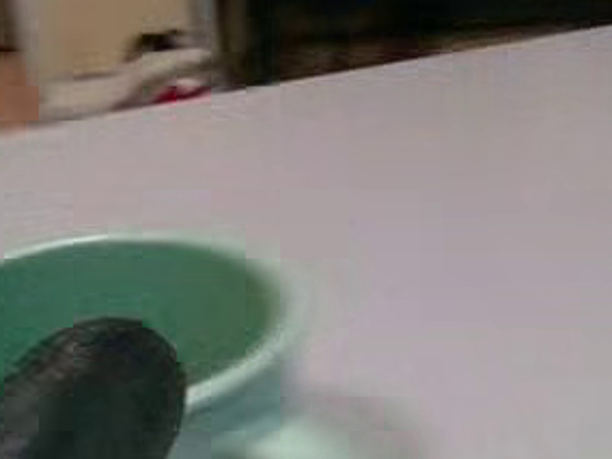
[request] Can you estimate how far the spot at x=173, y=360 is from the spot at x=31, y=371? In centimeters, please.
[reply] It's about 2.2 cm.
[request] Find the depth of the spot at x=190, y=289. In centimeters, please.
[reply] Roughly 21.2 cm.
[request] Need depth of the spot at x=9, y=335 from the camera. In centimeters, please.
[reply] Depth: 20.7 cm.
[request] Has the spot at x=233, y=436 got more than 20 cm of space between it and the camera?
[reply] no
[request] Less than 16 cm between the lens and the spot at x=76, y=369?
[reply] yes
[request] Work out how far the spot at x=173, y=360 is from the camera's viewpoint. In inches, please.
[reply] Maybe 4.0 in.
